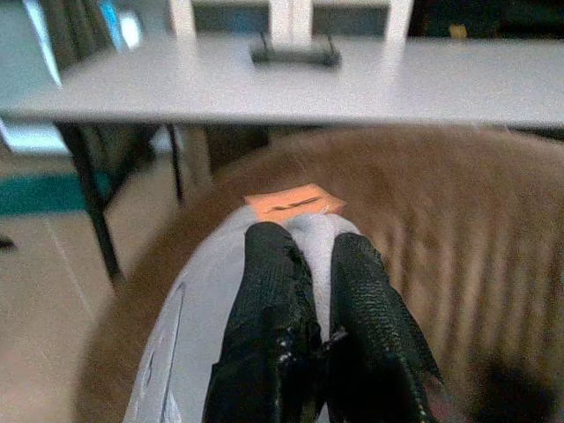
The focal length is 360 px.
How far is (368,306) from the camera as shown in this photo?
6.3 cm

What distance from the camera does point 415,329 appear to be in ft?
0.207

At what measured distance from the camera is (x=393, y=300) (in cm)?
6.6

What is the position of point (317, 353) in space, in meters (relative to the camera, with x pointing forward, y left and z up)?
(0.062, -0.006, -0.025)

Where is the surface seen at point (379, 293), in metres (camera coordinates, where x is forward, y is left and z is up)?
(0.066, -0.018, -0.016)

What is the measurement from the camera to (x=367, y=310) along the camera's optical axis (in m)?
0.063

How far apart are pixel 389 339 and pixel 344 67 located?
87.2 cm

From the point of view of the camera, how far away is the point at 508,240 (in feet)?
1.322

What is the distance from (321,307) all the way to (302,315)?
1.1 cm

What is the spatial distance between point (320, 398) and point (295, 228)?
4.0 cm

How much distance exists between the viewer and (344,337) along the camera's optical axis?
0.207 feet

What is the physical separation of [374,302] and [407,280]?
0.395 metres

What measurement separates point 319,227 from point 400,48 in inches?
39.68

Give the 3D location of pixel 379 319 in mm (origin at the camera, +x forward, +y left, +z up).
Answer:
(61, -17, -19)

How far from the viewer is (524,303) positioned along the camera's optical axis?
1.311 ft

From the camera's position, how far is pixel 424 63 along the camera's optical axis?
86.0 cm

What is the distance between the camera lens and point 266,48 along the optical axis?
0.912m
